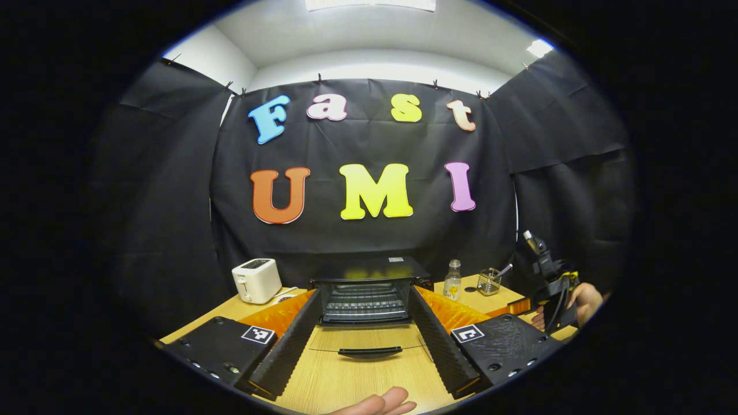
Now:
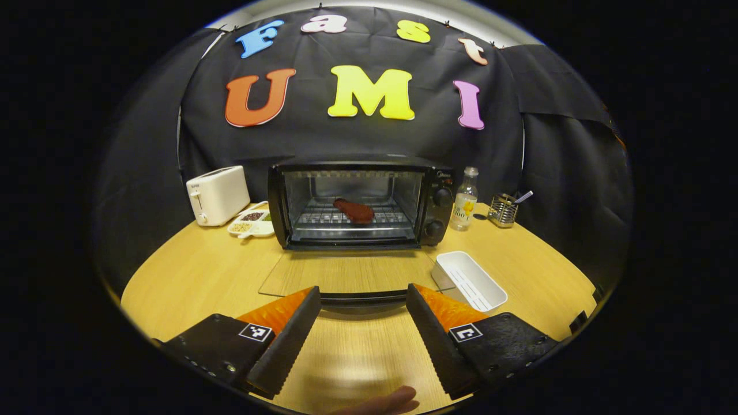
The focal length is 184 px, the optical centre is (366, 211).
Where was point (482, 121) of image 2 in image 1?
[473, 200]
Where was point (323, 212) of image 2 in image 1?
[344, 301]
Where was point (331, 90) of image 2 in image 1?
[341, 193]
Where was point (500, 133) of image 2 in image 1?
[492, 201]
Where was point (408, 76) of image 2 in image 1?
[405, 169]
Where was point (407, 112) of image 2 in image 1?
[407, 209]
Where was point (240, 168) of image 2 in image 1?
[273, 261]
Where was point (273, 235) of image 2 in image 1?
hidden
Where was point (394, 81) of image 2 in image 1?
[393, 177]
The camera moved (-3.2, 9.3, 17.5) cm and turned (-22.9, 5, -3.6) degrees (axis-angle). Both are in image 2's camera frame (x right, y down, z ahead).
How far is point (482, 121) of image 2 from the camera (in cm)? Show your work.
Match in image 1: (473, 200)
Lens distortion: too large to triangulate
Depth ≈ 61.1 cm
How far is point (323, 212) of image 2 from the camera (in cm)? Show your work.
Match in image 1: (344, 301)
Lens distortion: too large to triangulate
Depth ≈ 42.3 cm
